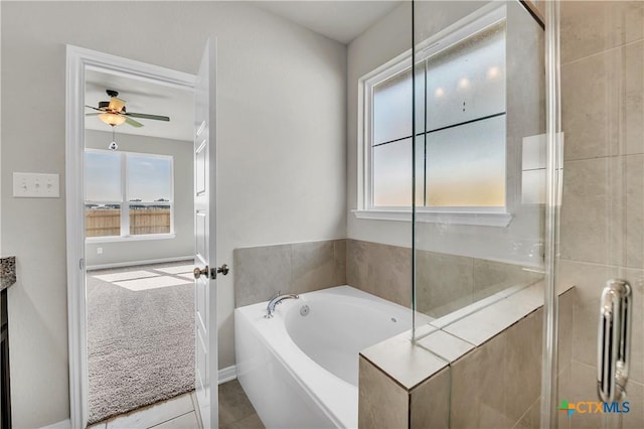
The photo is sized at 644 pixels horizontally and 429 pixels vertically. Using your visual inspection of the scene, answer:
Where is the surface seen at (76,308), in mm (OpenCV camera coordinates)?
(-1277, 490, 1400)

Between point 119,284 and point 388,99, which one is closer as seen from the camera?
point 388,99

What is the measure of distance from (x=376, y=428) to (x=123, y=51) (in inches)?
82.6

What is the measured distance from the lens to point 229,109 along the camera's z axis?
186 centimetres

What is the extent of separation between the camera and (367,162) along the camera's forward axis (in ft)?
7.56

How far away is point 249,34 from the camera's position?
1934 millimetres

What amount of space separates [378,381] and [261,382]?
1086 mm

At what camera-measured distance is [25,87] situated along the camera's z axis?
1300 millimetres

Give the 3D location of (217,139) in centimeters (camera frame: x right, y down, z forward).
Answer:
(-70, -51, 182)

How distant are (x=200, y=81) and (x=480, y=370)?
5.73 feet

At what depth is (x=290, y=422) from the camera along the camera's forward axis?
1176mm

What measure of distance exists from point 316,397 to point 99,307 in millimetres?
3320

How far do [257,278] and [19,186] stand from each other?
4.37 feet

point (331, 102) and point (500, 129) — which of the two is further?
point (331, 102)

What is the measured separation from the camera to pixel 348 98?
2.42m

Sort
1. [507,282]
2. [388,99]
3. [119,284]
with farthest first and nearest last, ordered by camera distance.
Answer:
[119,284]
[388,99]
[507,282]

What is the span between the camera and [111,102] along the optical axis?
3.07 metres

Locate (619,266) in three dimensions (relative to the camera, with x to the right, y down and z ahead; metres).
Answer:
(1.20, 0.21, 1.08)

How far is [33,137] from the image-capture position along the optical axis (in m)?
1.32

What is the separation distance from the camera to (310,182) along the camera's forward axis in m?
2.24

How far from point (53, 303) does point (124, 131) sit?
4.68m

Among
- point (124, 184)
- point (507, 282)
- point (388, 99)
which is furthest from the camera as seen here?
point (124, 184)

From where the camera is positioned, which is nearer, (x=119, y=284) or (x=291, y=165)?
(x=291, y=165)
